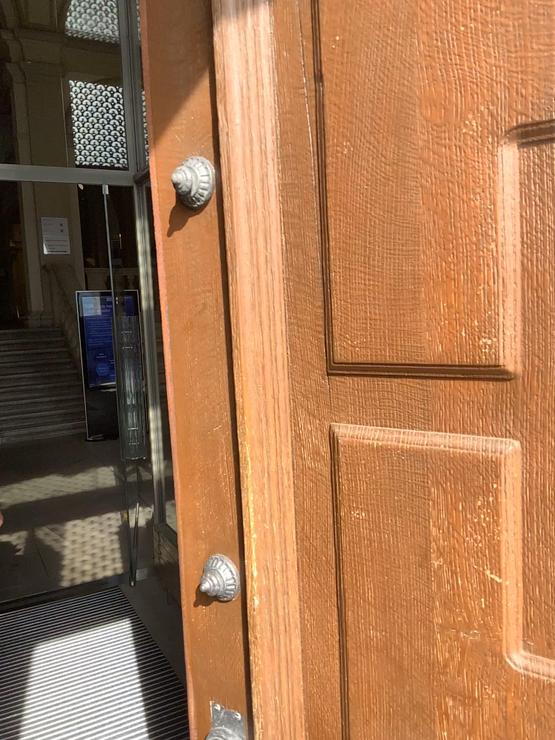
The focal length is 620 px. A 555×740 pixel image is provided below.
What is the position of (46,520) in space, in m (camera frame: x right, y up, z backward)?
(-1.73, -1.19, -4.64)

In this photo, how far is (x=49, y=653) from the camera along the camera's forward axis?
2.84 metres

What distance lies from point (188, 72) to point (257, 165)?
0.16 meters

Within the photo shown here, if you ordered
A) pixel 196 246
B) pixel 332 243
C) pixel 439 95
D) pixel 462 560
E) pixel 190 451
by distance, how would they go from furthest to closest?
pixel 190 451 → pixel 196 246 → pixel 332 243 → pixel 462 560 → pixel 439 95

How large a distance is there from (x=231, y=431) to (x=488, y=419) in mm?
312

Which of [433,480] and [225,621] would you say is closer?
[433,480]

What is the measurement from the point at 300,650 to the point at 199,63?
0.74m

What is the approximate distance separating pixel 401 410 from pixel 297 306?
169 millimetres

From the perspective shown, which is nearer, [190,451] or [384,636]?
[384,636]

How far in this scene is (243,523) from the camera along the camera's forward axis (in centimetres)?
78

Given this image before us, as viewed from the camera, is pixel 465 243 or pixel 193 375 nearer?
pixel 465 243

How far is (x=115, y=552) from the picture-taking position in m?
3.97

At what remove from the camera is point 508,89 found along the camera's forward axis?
55cm

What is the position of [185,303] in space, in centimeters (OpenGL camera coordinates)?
(-12, 8, -81)

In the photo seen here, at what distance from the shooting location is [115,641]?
288 centimetres

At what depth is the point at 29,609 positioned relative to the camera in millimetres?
3252

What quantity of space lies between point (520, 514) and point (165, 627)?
9.03 ft

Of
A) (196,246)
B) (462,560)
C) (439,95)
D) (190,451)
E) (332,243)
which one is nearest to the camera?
(439,95)

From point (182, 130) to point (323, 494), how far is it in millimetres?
483

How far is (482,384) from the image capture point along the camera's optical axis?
61cm

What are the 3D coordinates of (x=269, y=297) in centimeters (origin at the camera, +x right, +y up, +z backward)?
(-1, 8, -74)

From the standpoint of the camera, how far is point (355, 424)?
0.69m

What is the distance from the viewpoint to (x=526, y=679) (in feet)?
2.00
